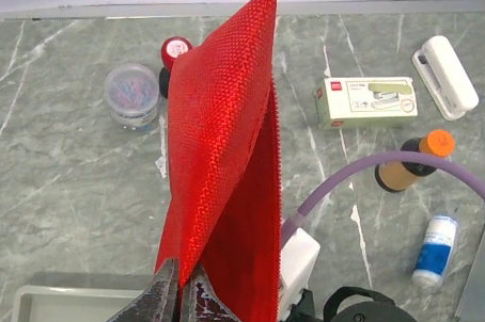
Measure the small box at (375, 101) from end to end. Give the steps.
True size ≈ 11.8 cm
Endpoints: (316, 103), (416, 101)
Size in pixels = √((416 − 316)² + (103 − 101)²) = 100 px
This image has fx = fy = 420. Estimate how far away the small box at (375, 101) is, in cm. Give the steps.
Depth = focal length × true size ÷ size in pixels = 420 × 11.8 ÷ 100 = 49.6 cm
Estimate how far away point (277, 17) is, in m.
0.561
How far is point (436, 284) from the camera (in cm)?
45.7
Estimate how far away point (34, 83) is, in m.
0.505
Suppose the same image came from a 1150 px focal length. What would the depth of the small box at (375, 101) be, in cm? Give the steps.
Depth = focal length × true size ÷ size in pixels = 1150 × 11.8 ÷ 100 = 135.7 cm
